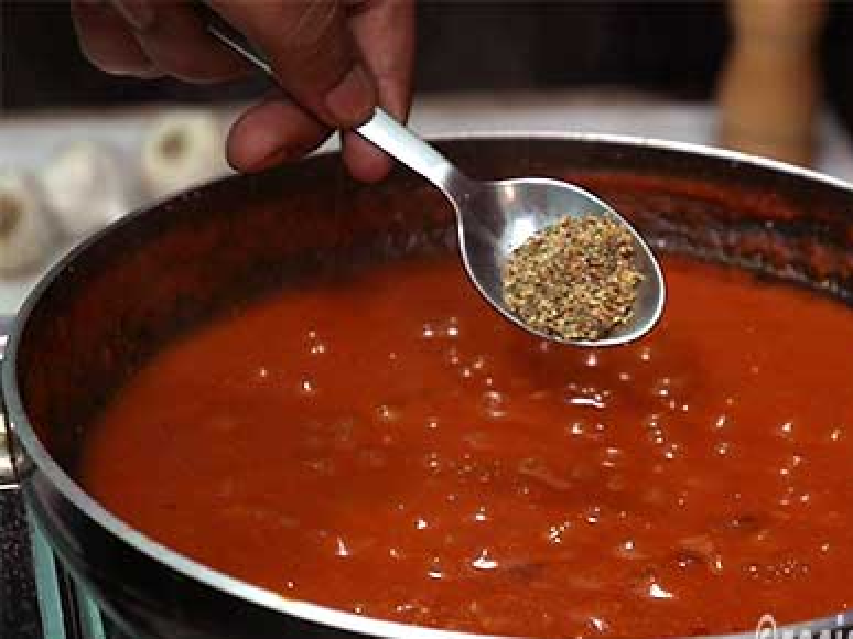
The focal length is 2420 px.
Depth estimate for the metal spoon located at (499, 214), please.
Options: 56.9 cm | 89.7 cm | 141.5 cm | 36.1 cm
56.9 cm
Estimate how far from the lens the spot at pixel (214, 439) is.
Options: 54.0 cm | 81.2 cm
54.0 cm
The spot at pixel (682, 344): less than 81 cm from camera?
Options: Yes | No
Yes
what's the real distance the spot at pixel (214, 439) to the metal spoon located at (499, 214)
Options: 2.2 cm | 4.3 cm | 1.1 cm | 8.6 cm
8.6 cm
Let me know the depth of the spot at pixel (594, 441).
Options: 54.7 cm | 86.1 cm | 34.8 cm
54.7 cm
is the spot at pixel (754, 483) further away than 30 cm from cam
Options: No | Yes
Yes
